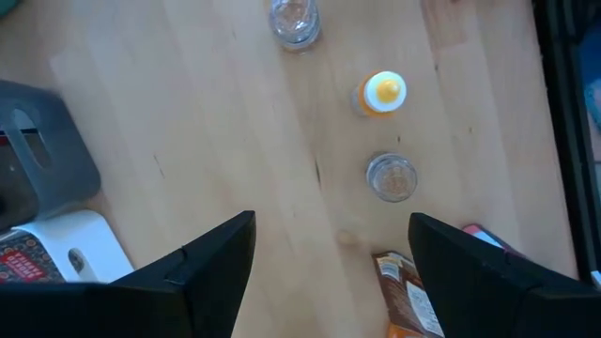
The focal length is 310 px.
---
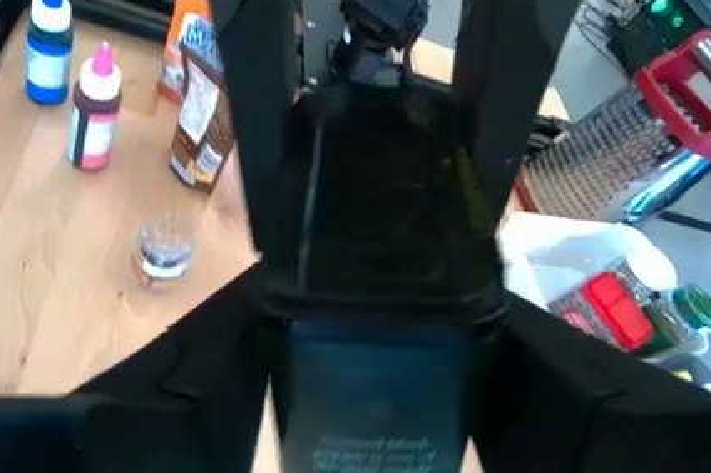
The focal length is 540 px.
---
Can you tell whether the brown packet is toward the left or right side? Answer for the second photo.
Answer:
left
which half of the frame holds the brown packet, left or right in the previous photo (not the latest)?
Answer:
right
